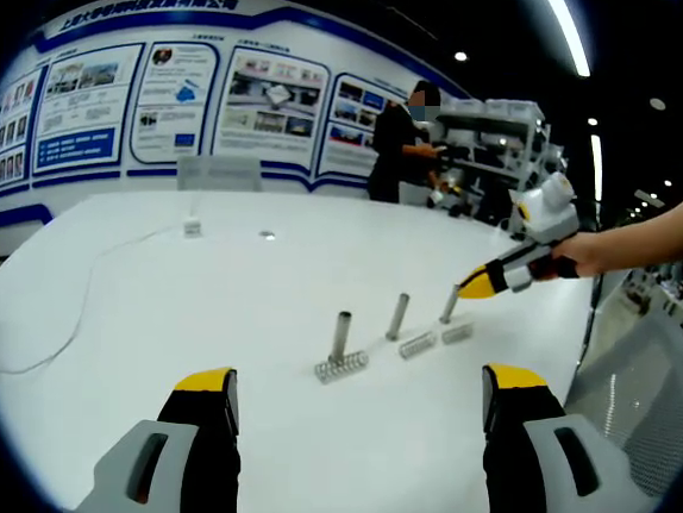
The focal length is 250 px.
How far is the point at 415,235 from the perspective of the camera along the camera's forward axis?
80.3 centimetres

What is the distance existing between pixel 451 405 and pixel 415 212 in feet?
4.010

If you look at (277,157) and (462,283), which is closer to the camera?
(462,283)

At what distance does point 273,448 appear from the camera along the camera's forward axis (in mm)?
138

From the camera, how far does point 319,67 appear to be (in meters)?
1.860

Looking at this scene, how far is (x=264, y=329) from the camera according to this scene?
0.264 meters

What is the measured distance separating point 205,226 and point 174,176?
5.570 ft

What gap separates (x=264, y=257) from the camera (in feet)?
1.432

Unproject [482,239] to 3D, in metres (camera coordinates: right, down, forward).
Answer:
(0.612, -0.071, 0.974)

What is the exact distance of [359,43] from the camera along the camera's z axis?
6.209ft

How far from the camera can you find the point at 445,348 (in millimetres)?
279

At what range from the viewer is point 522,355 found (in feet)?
0.879

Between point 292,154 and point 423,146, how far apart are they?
1.238m

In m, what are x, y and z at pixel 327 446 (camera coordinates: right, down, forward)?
(-0.012, 0.140, 0.147)

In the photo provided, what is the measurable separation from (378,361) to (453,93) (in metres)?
3.712

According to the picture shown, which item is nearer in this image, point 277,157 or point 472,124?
point 277,157

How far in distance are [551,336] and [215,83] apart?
2417mm

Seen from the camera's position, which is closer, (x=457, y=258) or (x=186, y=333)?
(x=186, y=333)

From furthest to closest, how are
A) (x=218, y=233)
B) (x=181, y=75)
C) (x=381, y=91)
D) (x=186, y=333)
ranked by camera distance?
(x=381, y=91) → (x=181, y=75) → (x=218, y=233) → (x=186, y=333)

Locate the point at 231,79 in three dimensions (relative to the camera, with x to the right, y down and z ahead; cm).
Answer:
(-93.9, -145.5, 156.5)

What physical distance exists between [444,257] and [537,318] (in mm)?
300

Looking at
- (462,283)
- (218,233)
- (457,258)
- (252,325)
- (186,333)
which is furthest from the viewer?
(457,258)

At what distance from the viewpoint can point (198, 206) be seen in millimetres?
688
